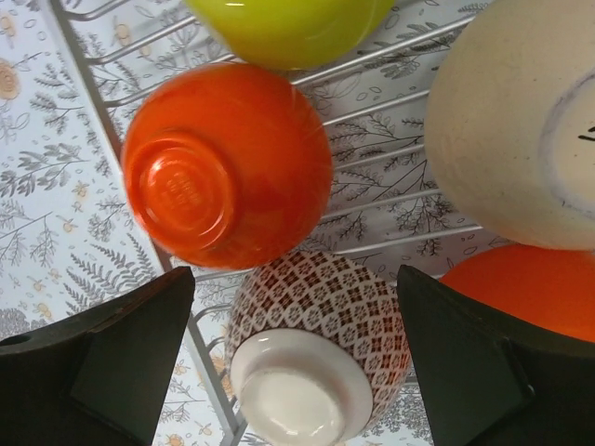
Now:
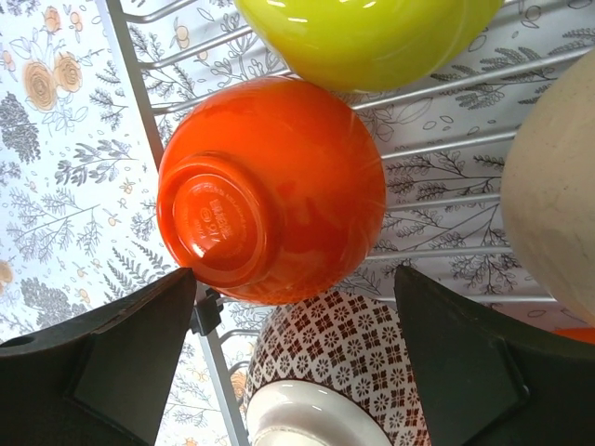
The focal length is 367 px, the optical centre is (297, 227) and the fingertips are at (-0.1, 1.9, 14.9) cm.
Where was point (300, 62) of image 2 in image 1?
[242, 44]
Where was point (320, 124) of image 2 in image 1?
[266, 96]
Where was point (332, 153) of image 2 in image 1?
[281, 123]
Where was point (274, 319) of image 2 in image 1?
[245, 286]
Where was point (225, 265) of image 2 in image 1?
[195, 231]
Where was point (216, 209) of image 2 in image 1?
[182, 180]
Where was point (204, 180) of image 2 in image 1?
[168, 155]
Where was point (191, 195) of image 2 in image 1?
[157, 170]
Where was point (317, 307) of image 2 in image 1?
[283, 267]
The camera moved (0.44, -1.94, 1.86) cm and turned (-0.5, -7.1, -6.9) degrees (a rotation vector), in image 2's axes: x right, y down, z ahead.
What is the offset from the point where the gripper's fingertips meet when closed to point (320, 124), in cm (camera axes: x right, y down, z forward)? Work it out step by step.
Same point in image 1: (266, 96)
Lens distortion: small
Corrected for the turn = (266, 96) rotated by (0.5, 7.1, 6.9) degrees = (328, 92)
Disparity in y = 92 − 124 = -32 px
Pixels from centre = 92 − 227 = -135 px
Depth = (focal length × move down − pixels from centre × move ahead) / disparity = (367 × (-1.94) − (-135) × 1.86) / (-32) = (-711.98 − (-251.1)) / (-32) = -460.88 / (-32) = 14.4 cm
Right of the camera = (x − centre x) × depth / focal length = (320 − 297) × 14.4 / 367 = 0.9 cm
Down from the camera = (y − centre y) × depth / focal length = (124 − 227) × 14.4 / 367 = -4.0 cm
From the fingertips = (right, down, depth) − fingertips = (0.9, -4.0, 14.4) − (-0.1, 1.9, 14.9) = (1.0, -5.9, -0.5) cm
If I closed now, would that point be between the fingertips? no
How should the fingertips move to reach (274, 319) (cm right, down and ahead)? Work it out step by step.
Same point in image 1: (245, 286)
Lens distortion: small
Corrected for the turn = (245, 286) rotated by (0.5, 7.1, 6.9) degrees = (284, 278)
Disparity in y = 278 − 319 = -41 px
Pixels from centre = 278 − 227 = 51 px
Depth = (focal length × move down − pixels from centre × move ahead) / disparity = (367 × (-1.94) − 51 × 1.86) / (-41) = (-711.98 − 94.86) / (-41) = -806.84 / (-41) = 19.7 cm
Right of the camera = (x − centre x) × depth / focal length = (274 − 297) × 19.7 / 367 = -1.2 cm
Down from the camera = (y − centre y) × depth / focal length = (319 − 227) × 19.7 / 367 = 4.9 cm
From the fingertips = (right, down, depth) − fingertips = (-1.2, 4.9, 19.7) − (-0.1, 1.9, 14.9) = (-1.1, 3.0, 4.8) cm
If I closed now, would that point be between the fingertips? no
